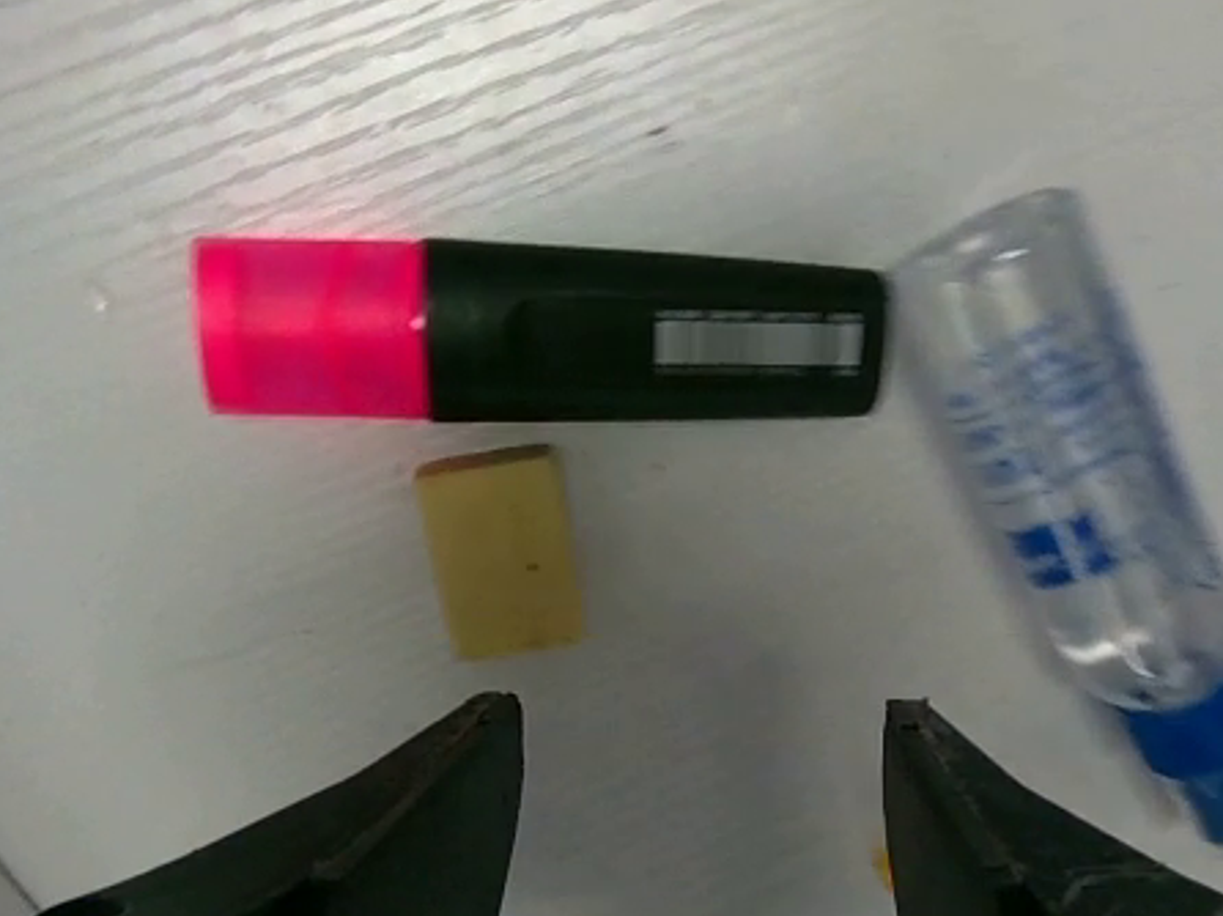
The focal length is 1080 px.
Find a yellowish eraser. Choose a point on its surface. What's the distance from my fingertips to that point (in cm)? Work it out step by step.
Where the fingertips would meet: at (697, 721), depth ≈ 14.9 cm
Yellowish eraser: at (492, 505), depth ≈ 17.3 cm
Forward = object depth - fingertip depth = 17.3 - 14.9 = 2.4 cm
Right of the fingertips ≈ -3.4 cm
Down from the fingertips ≈ -3.2 cm
Total distance = √(forward² + right² + down²) = √(2.4² + (-3.4)² + (-3.2)²) = 5.2 cm
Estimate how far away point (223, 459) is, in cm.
17.5
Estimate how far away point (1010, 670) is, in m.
0.21
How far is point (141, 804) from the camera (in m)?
0.19
